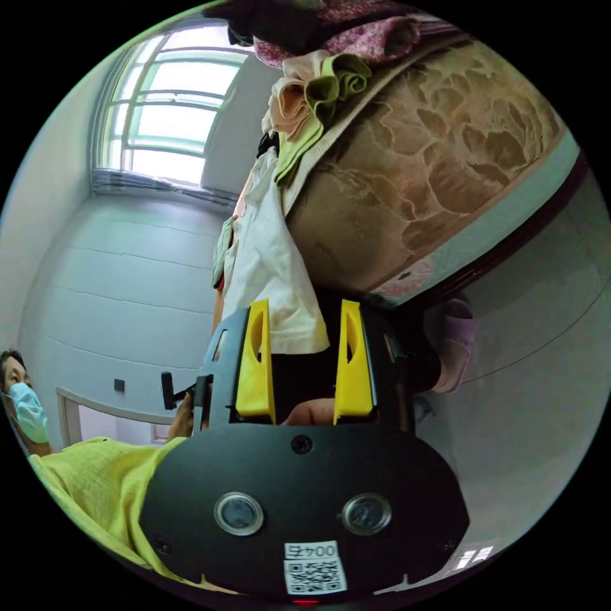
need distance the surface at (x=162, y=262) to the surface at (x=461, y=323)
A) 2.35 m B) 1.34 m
A)

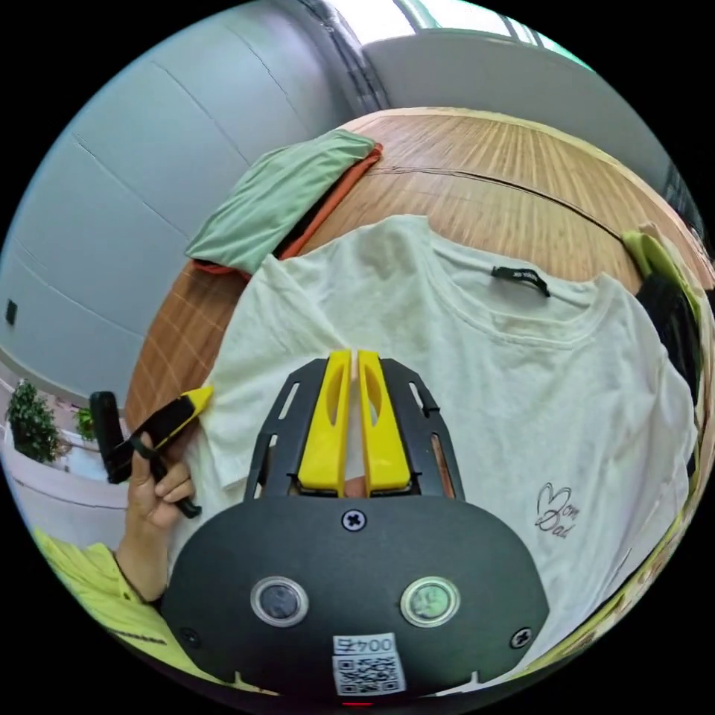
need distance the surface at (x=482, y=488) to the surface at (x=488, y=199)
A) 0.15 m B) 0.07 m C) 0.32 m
C)

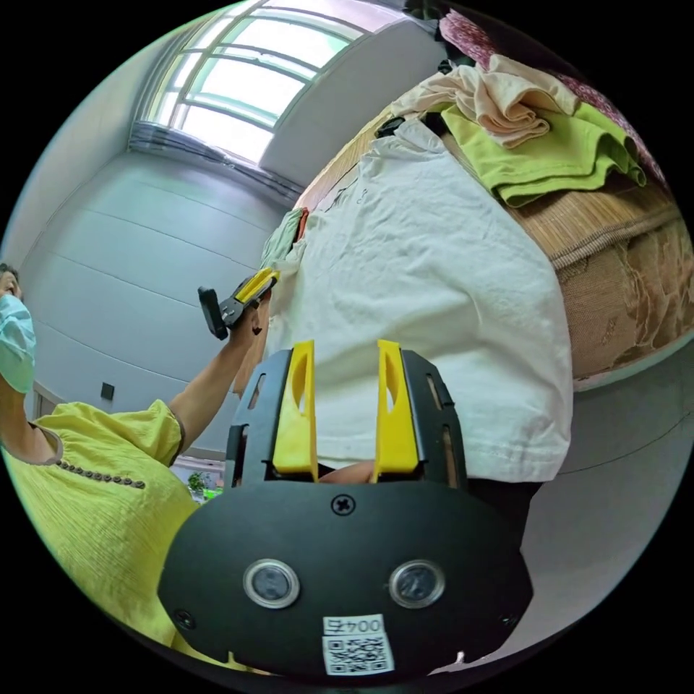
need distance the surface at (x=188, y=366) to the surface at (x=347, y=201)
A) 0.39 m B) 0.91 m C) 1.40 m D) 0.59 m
C)

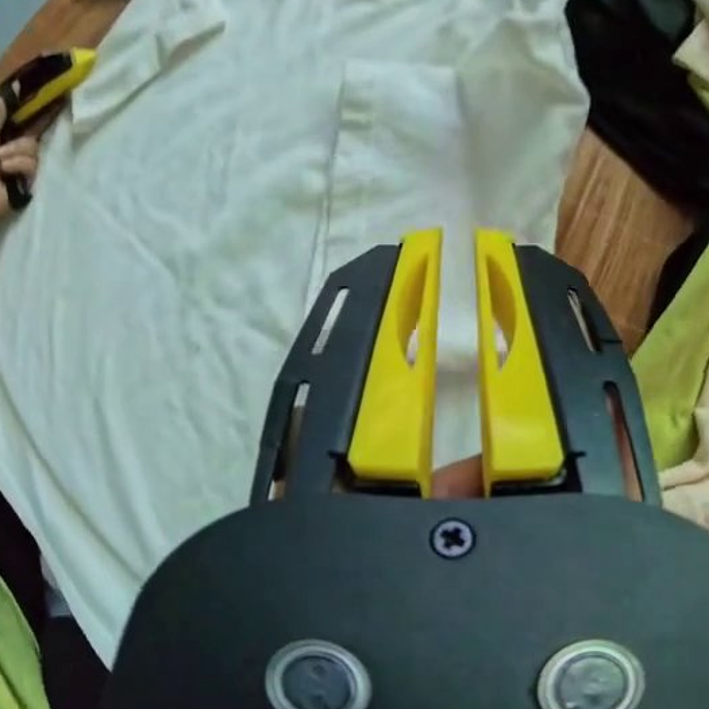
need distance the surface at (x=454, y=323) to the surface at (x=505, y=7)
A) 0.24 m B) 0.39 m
A)

